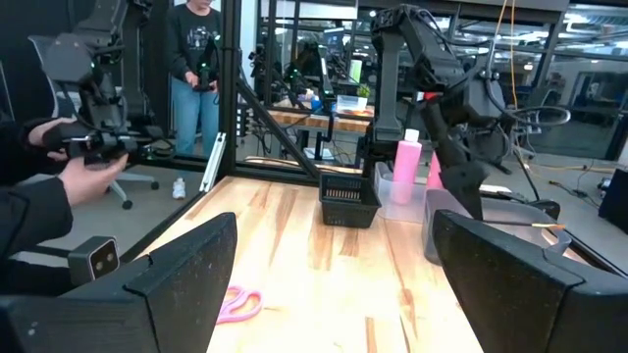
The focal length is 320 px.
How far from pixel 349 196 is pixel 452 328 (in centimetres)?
37.7

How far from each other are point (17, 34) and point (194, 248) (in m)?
3.030

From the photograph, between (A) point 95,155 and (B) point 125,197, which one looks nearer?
(A) point 95,155

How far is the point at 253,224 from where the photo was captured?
578 millimetres

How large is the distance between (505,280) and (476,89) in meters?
0.427

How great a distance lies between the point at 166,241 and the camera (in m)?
0.494

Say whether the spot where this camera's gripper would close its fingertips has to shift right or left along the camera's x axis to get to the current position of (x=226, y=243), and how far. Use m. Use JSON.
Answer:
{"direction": "left", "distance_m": 0.037}

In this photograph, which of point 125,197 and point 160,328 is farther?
point 125,197

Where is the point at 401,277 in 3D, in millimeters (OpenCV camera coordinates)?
(130, 147, 468)

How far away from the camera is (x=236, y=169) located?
0.803m

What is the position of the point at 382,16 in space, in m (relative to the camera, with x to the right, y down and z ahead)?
(0.145, -0.339, 0.669)

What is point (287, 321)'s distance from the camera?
367 mm

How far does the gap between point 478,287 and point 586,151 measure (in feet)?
18.712

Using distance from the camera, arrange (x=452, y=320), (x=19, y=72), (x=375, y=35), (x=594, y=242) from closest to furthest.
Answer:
(x=452, y=320), (x=375, y=35), (x=19, y=72), (x=594, y=242)

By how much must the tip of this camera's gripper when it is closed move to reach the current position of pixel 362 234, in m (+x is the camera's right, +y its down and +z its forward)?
(0.079, 0.087, 0.472)

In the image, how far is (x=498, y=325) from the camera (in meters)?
0.080

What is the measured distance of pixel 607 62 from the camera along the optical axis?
393.0 cm

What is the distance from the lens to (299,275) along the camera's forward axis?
450 millimetres

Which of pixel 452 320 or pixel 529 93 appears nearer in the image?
pixel 452 320

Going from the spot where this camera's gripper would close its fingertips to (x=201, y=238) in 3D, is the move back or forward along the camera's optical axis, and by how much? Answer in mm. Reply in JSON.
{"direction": "back", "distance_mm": 25}

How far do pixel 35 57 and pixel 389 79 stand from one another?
2.744 meters

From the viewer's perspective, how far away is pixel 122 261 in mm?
439

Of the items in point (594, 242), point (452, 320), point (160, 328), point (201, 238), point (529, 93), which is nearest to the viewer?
point (160, 328)

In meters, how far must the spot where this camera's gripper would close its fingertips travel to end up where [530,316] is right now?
0.056

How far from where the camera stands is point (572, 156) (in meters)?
4.383

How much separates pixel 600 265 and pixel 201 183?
2.496ft

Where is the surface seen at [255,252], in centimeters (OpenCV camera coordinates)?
(-8.9, 11.7, 49.3)
